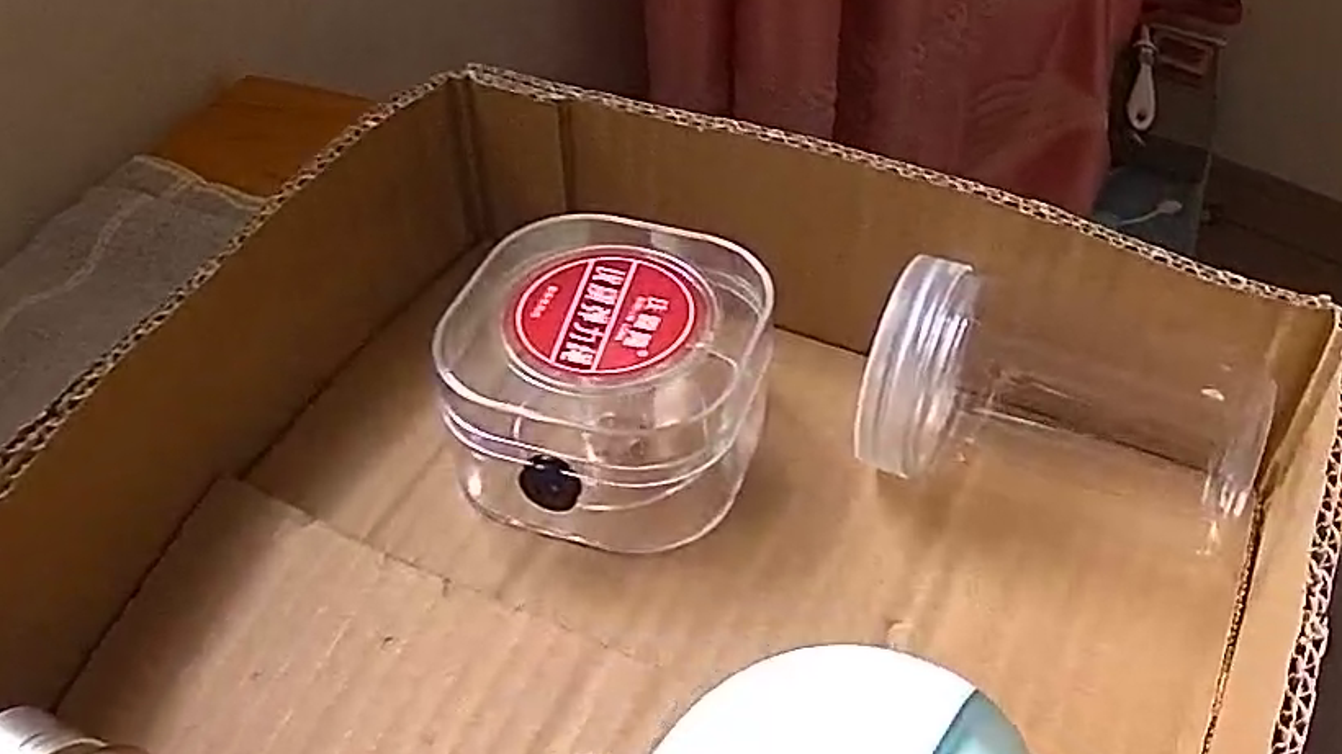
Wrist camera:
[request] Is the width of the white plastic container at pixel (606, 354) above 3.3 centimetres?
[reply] yep
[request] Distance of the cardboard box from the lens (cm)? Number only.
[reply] 26.6
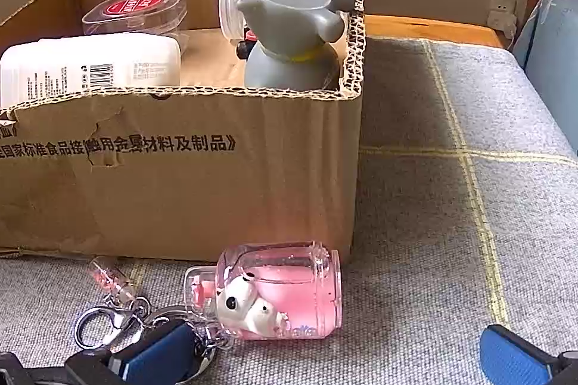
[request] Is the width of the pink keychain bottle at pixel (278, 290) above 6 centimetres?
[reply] nope
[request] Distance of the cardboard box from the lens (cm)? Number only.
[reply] 13.6
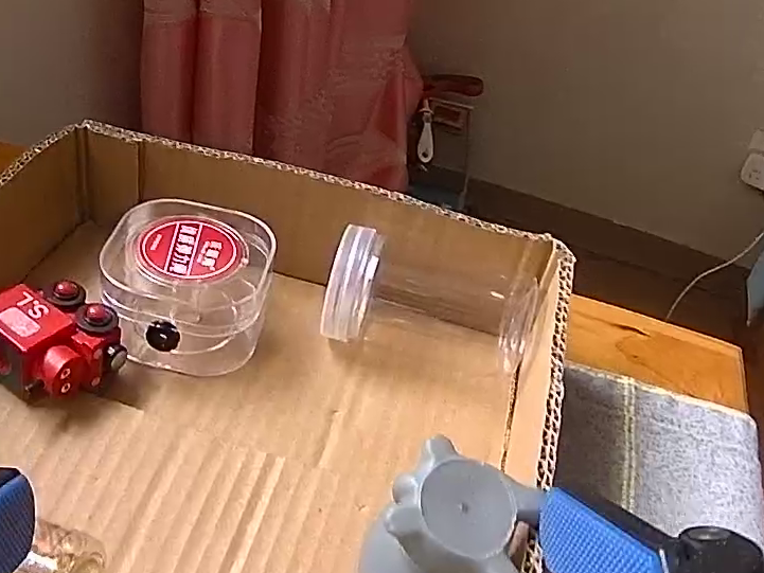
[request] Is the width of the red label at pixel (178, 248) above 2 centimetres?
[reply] yep
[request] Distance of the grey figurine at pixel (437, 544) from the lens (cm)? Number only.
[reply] 20.7
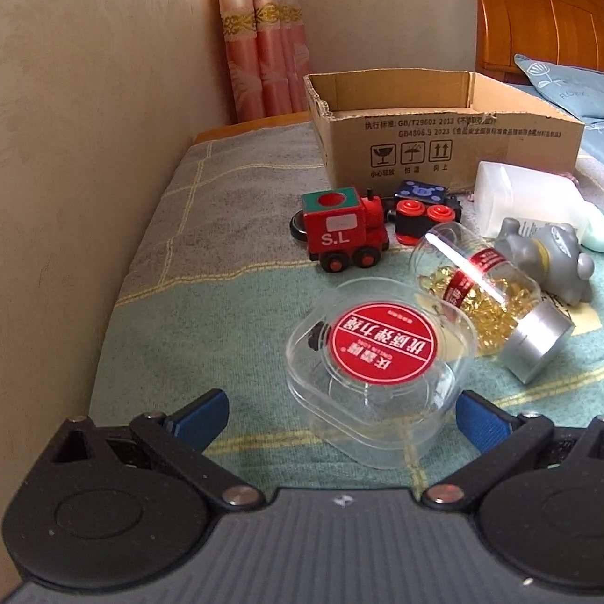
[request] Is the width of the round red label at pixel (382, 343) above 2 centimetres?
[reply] yep
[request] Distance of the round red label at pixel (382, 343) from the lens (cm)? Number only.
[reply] 13.9
